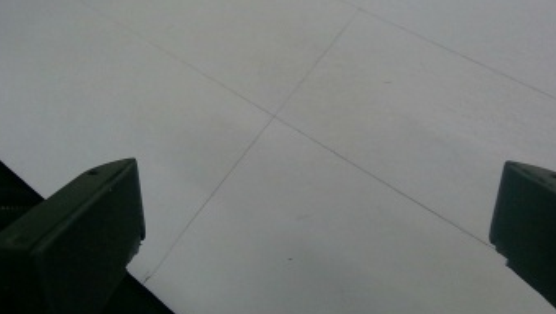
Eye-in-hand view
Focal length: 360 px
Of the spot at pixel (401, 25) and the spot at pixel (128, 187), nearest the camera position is the spot at pixel (128, 187).
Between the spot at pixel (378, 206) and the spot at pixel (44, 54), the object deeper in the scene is the spot at pixel (44, 54).
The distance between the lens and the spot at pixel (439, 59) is 20.8 cm.
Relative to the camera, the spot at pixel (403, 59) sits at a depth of 21.0 cm.
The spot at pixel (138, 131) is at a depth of 20.6 cm.
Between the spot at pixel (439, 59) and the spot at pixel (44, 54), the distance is 25.0 cm.
